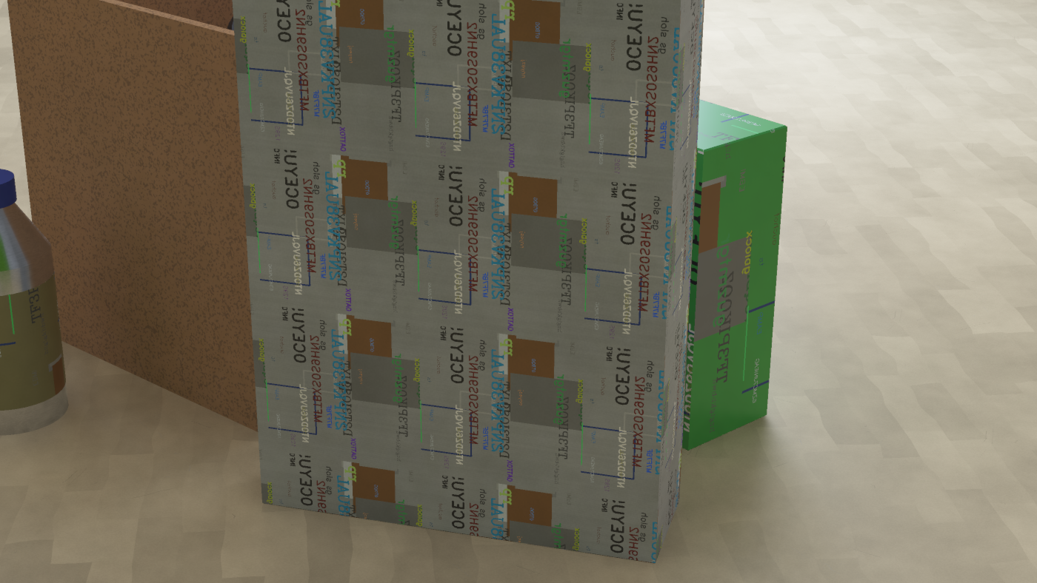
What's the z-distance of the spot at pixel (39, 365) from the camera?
~36.3 inches

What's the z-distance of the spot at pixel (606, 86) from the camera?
~28.6 inches

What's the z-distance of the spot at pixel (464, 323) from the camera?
~31.1 inches

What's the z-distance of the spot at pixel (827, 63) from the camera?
~63.6 inches

